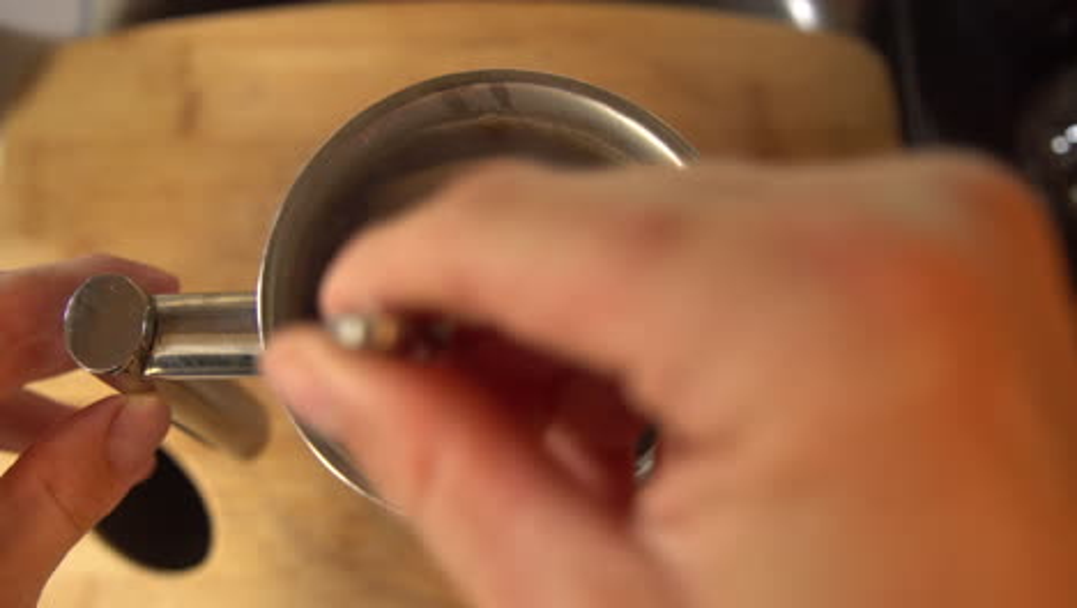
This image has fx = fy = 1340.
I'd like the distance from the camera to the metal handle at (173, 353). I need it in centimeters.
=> 27.0 centimeters
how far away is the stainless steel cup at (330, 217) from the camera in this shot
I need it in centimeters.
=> 27.6 centimeters
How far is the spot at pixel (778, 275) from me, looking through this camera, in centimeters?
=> 19.3 centimeters
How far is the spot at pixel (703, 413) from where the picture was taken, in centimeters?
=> 20.0 centimeters
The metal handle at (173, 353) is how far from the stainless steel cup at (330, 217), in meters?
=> 0.042 meters
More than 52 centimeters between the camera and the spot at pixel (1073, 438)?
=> No
